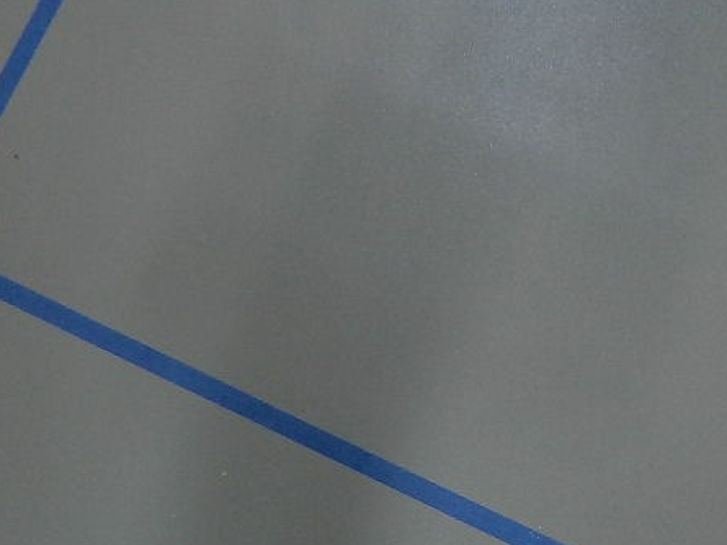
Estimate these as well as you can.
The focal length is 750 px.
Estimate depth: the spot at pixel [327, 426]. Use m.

About 0.342 m from the camera.

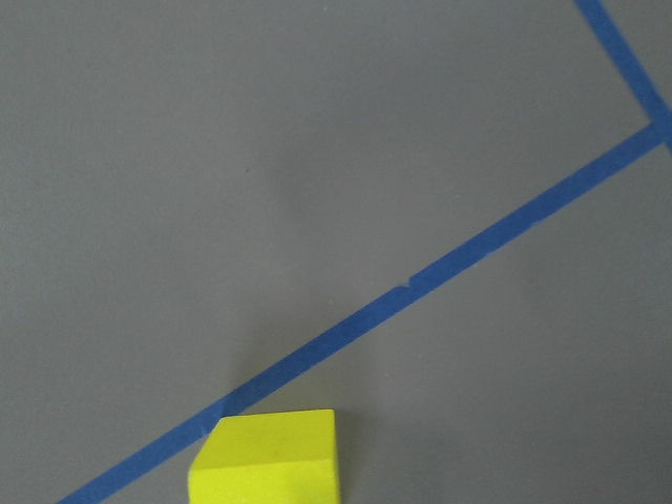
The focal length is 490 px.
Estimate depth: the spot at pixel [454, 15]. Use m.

About 0.207 m from the camera.

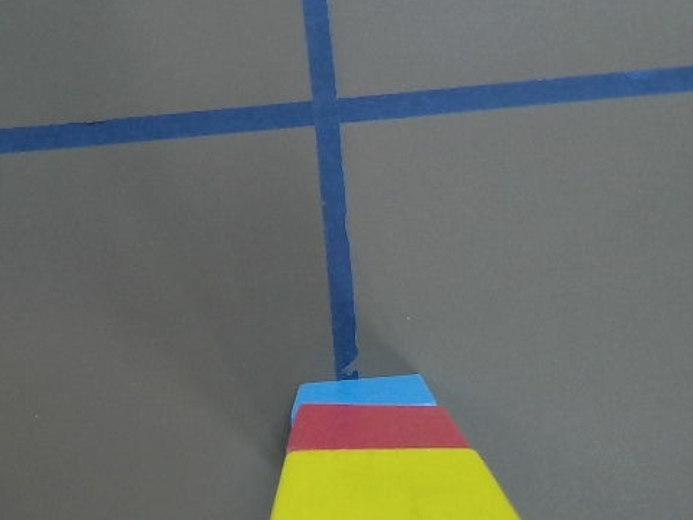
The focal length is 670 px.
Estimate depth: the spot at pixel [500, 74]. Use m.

About 0.265 m from the camera.

